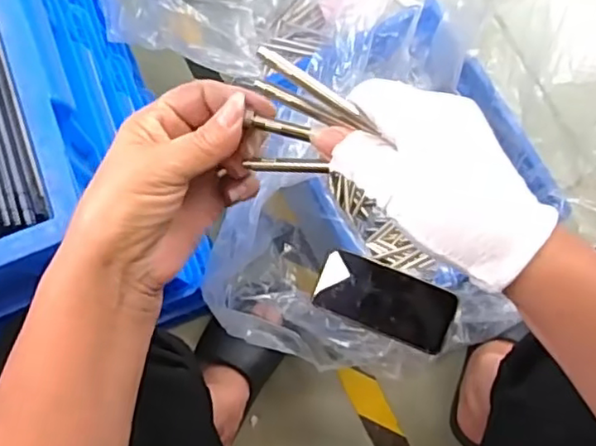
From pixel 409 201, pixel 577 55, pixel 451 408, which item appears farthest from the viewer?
pixel 451 408

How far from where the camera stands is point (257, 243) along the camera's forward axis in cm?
74.4

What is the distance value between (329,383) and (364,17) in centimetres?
46.2

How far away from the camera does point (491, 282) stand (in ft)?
0.915

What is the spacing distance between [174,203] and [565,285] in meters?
0.192

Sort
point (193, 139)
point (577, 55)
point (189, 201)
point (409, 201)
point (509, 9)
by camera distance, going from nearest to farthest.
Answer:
point (409, 201)
point (193, 139)
point (189, 201)
point (577, 55)
point (509, 9)

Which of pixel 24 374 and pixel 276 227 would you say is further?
pixel 276 227

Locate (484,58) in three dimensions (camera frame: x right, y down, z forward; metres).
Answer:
(0.231, -0.204, 0.759)

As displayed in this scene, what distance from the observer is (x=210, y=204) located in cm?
36.8

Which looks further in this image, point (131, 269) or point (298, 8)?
point (298, 8)

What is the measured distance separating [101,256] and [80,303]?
2.7cm

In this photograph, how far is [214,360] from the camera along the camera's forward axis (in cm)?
74.3

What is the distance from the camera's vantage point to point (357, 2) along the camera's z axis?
60.5 centimetres

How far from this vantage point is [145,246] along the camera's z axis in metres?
0.314

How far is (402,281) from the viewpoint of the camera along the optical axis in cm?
70.2

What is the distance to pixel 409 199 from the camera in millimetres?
280

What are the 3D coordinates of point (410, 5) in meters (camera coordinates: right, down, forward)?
(0.113, -0.218, 0.614)

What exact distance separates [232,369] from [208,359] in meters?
0.039

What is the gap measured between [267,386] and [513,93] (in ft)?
1.591

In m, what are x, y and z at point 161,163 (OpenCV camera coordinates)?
(-0.068, -0.030, 0.305)

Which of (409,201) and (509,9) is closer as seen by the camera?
(409,201)

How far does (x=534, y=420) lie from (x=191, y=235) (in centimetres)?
27.6

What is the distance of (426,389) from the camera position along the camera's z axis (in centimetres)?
82.3
